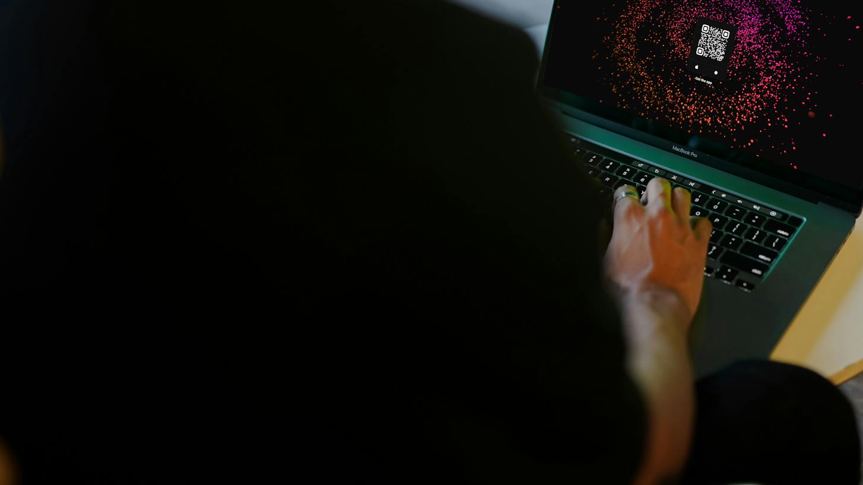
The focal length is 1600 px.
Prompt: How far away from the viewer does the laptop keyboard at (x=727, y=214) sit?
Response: About 1.43m.

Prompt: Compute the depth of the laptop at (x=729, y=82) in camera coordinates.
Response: Close to 1.48m.

